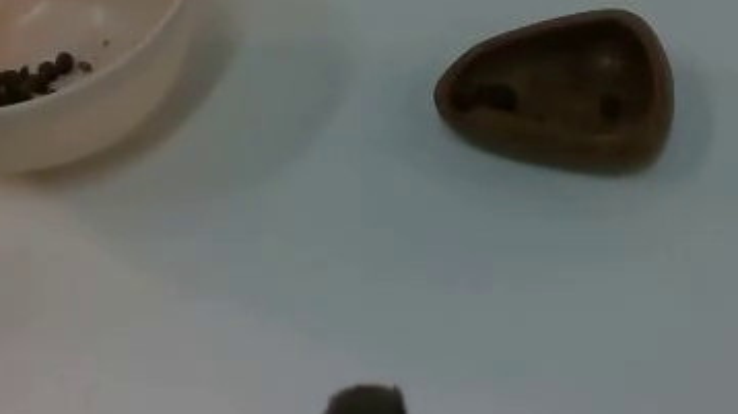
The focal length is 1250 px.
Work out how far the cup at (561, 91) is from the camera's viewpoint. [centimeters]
51.6 cm.

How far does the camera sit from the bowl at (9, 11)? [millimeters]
554 mm.

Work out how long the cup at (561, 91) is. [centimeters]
9.5 cm.

